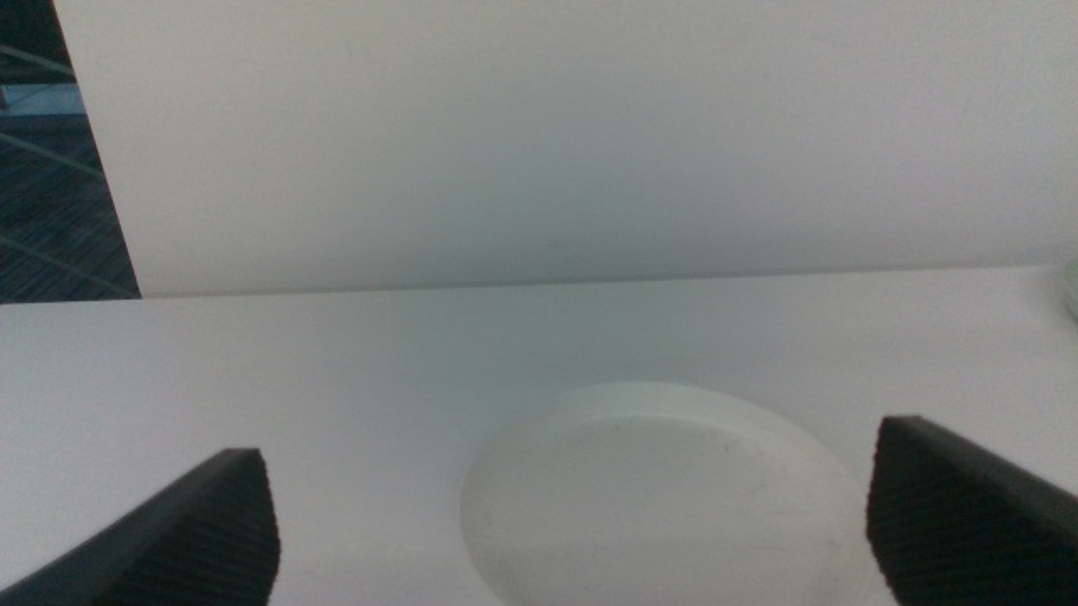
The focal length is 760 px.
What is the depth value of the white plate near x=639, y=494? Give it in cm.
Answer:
37.4 cm
